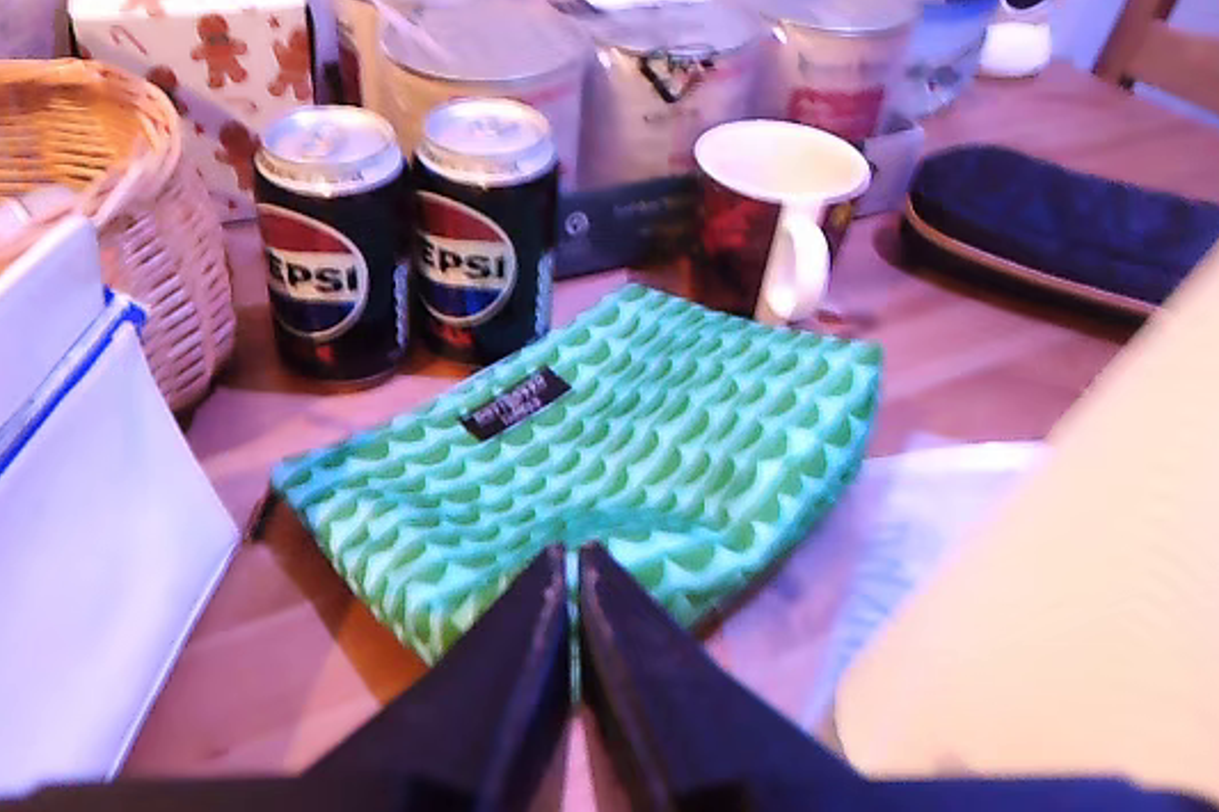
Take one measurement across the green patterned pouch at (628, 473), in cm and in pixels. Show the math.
Real size ≈ 22.4 cm
Opposite edges: (369, 606), (879, 346)
Apparent size = √((879 − 369)² + (606 − 346)²) = 572 px
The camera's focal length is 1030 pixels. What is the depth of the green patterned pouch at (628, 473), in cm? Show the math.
Distance = focal length × real size ÷ apparent size = 1030 × 22.4 ÷ 572 = 40.3 cm
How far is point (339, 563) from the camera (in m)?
0.364
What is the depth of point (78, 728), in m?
0.307
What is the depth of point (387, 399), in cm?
47.3
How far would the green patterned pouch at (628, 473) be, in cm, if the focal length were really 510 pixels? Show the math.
Distance = focal length × real size ÷ apparent size = 510 × 22.4 ÷ 572 = 20.0 cm
